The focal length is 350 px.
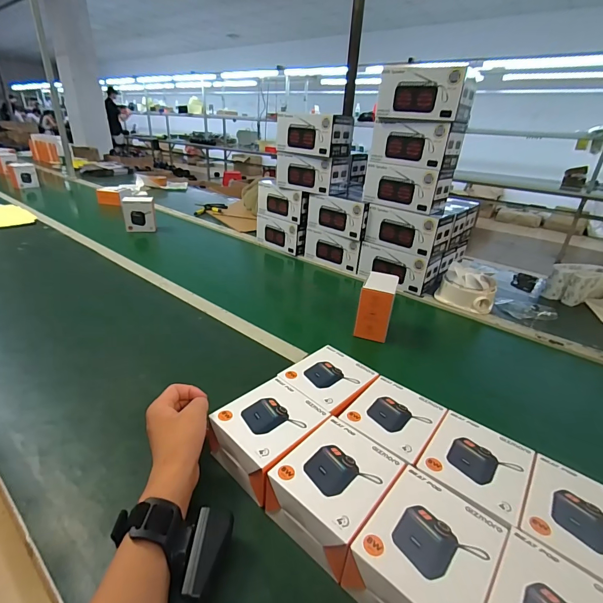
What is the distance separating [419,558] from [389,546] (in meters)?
0.02

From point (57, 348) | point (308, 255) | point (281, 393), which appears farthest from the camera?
point (308, 255)

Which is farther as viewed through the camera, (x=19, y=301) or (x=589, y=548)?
(x=19, y=301)

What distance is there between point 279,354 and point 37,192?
1.75 meters

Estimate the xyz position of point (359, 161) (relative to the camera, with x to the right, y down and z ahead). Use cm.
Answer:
(18.7, -45.3, 111.7)

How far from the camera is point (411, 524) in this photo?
12.10 inches

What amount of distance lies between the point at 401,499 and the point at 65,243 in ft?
3.72

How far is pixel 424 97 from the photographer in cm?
75.3

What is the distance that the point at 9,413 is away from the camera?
1.466 ft

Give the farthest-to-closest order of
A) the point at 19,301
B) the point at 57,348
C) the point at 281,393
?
the point at 19,301, the point at 57,348, the point at 281,393

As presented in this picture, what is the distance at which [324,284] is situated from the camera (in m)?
1.06

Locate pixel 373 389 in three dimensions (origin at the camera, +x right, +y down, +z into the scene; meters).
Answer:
(0.095, 0.117, 0.460)

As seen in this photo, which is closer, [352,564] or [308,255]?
[352,564]

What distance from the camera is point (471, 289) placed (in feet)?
2.70

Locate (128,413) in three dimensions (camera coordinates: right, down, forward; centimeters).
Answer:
(-23.8, 15.4, 47.6)

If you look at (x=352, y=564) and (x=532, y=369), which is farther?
(x=532, y=369)

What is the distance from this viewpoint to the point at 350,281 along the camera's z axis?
1.01 metres

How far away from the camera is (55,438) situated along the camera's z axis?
426 mm

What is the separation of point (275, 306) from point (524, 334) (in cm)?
71.1

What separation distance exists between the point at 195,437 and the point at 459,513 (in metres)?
0.27

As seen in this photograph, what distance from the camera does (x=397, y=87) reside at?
2.532 feet

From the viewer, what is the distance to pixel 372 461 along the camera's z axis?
0.36 m

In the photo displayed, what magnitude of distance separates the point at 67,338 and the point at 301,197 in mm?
687
